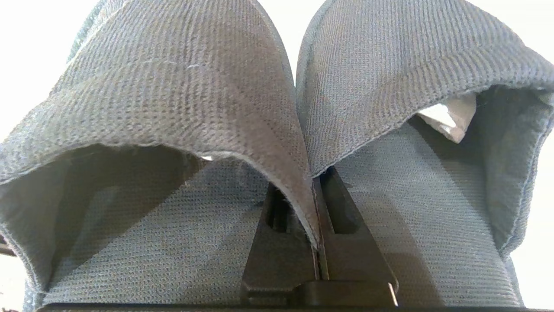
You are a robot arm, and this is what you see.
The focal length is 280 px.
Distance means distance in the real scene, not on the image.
spatial distance the spot at pixel (539,212) to the spot at pixel (36,94): 892 millimetres
the spot at pixel (65,31) depth: 496 millimetres
the spot at pixel (36,94) observed depth: 526 millimetres
depth of the spot at pixel (539,212): 419 millimetres
